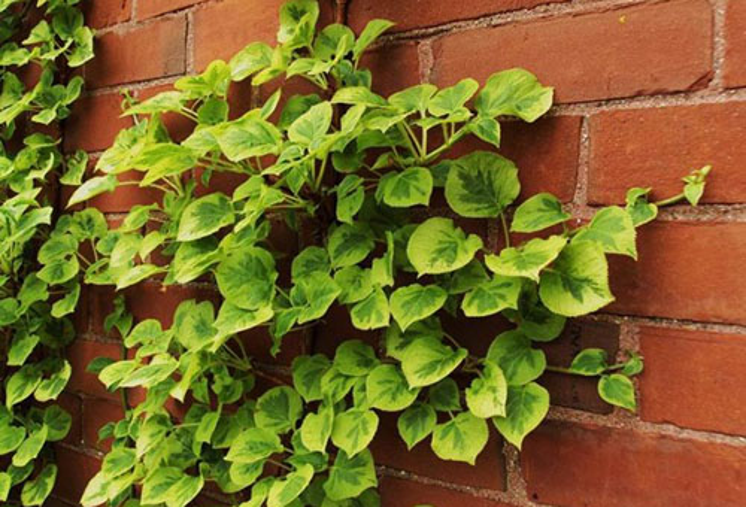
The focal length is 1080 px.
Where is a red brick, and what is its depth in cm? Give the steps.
Location: (434, 465)
Endpoints: (372, 445), (505, 474)
Size in the image = √((505 − 372)² + (474 − 445)²) = 136 px
Actual size ≈ 12.6 cm
Distance = focal length × actual size / size in the image = 1080 × 12.6 / 136 = 100.1 cm
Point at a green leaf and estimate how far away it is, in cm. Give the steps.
Location: (527, 258)
Endpoints: (490, 269), (564, 245)
Size in the image = √((564 − 490)² + (269 − 245)²) = 78 px
Actual size ≈ 6.4 cm
Distance = focal length × actual size / size in the image = 1080 × 6.4 / 78 = 88.6 cm
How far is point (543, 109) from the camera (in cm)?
90.6
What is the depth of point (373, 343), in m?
1.014
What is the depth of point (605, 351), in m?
0.908
